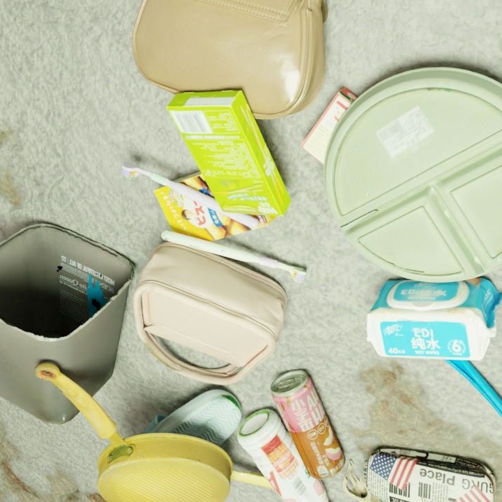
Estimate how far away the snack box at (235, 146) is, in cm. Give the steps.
Endpoints: (200, 92), (262, 215)
Real size ≈ 14.9 cm
Size in the image = √((262 - 200)² + (215 - 92)²) = 138 px
Focal length ≈ 640 px
Depth = focal length × real size / size in the image = 640 × 14.9 / 138 = 69.1 cm
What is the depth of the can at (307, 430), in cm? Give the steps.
Endpoints: (285, 371), (331, 476)
Real size ≈ 15.8 cm
Size in the image = √((331 - 285)² + (476 - 371)²) = 115 px
Depth = focal length × real size / size in the image = 640 × 15.8 / 115 = 87.9 cm
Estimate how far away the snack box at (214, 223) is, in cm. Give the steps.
Endpoints: (154, 190), (273, 219)
Real size ≈ 15.4 cm
Size in the image = √((273 - 154)² + (219 - 190)²) = 122 px
Depth = focal length × real size / size in the image = 640 × 15.4 / 122 = 80.8 cm
